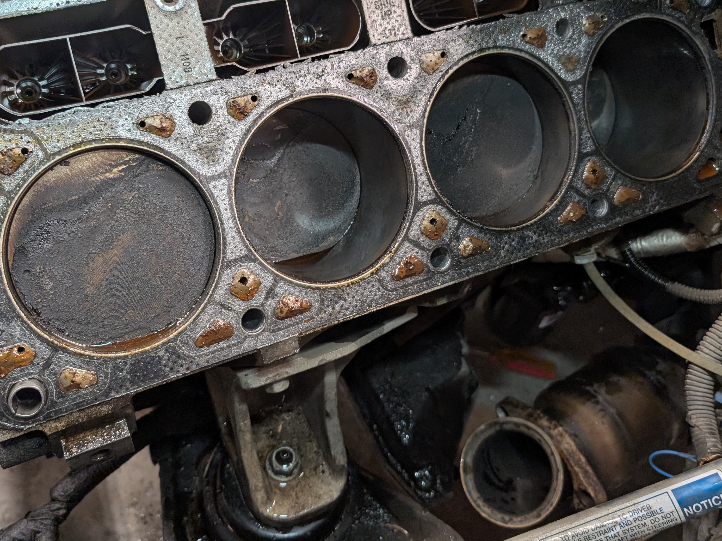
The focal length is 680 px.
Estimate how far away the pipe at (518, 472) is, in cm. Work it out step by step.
Edges: (510, 416), (510, 528)
Real size ≈ 8.5 cm
Apparent size = 528 - 416 = 112 px
Depth = focal length * real size / apparent size = 680 * 8.5 / 112 = 51.6 cm
